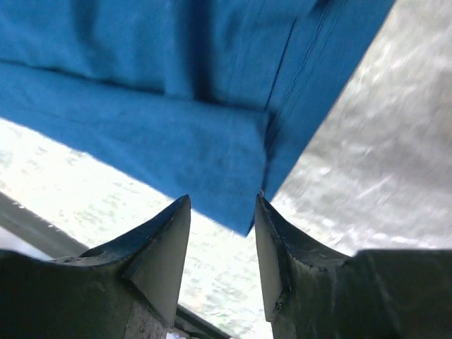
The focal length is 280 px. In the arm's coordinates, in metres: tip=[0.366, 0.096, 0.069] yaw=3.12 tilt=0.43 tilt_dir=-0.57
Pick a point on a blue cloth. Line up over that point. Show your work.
Blue cloth: at (201, 97)
Where the gripper would land: (250, 156)
Offset right in the picture: about -0.033 m
Offset up in the picture: about 0.036 m
Picture right, in the arm's axes = (cos(yaw), sin(yaw)) = (cos(3.12), sin(3.12)) = (-1.000, 0.022)
Picture up, in the arm's axes = (-sin(yaw), cos(yaw)) = (-0.022, -1.000)
Move = offset right * picture right + offset up * picture up = -0.033 * (-1.000, 0.022) + 0.036 * (-0.022, -1.000) = (0.032, -0.037) m
Goal = tip + move = (0.366, 0.096) + (0.032, -0.037) = (0.398, 0.059) m
Distance to move = sqrt(0.032^2 + (-0.037)^2) = 0.049 m
Lined up to begin with (within 0.02 m)? 0.049 >= 0.02, so no
